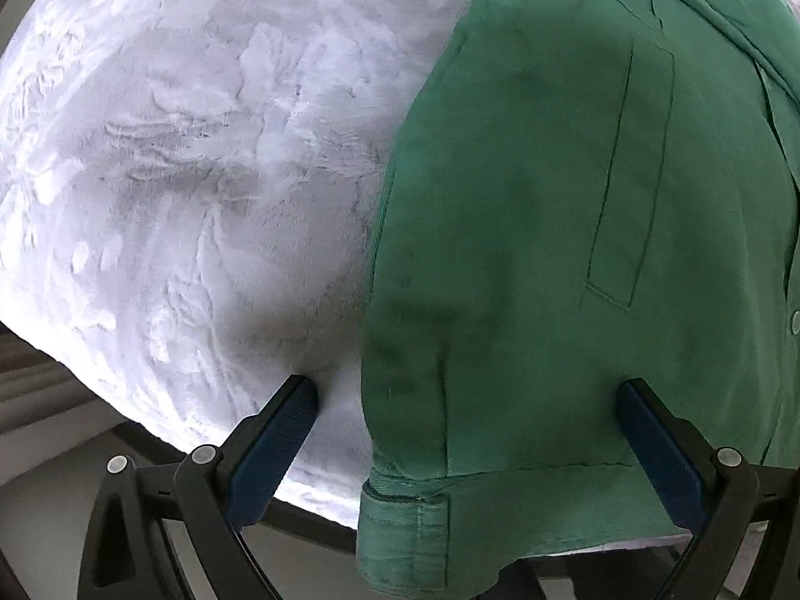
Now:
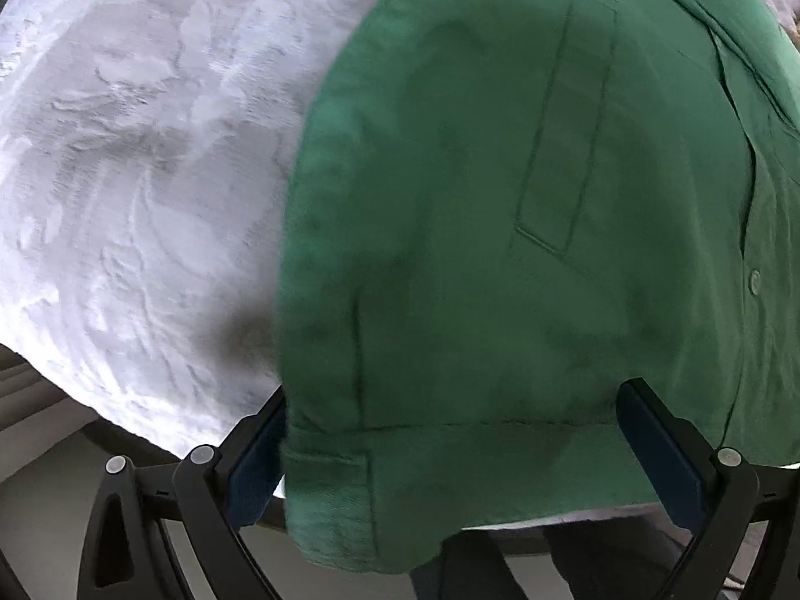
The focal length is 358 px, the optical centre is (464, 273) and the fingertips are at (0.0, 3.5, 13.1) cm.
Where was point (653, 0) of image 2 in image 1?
[701, 35]
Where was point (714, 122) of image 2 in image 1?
[761, 160]
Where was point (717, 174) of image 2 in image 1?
[764, 213]
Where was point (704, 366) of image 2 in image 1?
[746, 407]
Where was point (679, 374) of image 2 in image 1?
[724, 416]
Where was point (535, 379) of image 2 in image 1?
[598, 426]
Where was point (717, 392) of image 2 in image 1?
[755, 431]
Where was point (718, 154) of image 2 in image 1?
[765, 193]
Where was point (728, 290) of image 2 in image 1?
[771, 332]
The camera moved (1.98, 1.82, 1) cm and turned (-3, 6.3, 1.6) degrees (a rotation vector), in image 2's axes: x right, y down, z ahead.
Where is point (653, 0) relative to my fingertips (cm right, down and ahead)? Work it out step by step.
Same point in image 1: (701, 35)
Lens distortion: too large to triangulate
Depth ≈ 14.8 cm
Right of the camera ≈ 11.6 cm
Down from the camera ≈ -16.7 cm
From the fingertips = (right, down, depth) − fingertips = (11.6, -16.7, 14.8) − (0.0, 3.5, 13.1) = (11.6, -20.2, 1.7) cm
Between the fingers? no
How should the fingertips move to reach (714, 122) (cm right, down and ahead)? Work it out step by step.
Same point in image 1: (761, 160)
Lens distortion: too large to triangulate
Depth ≈ 15.6 cm
Right of the camera ≈ 14.5 cm
Down from the camera ≈ -8.7 cm
From the fingertips = (right, down, depth) − fingertips = (14.5, -8.7, 15.6) − (0.0, 3.5, 13.1) = (14.5, -12.2, 2.5) cm
Between the fingers? no
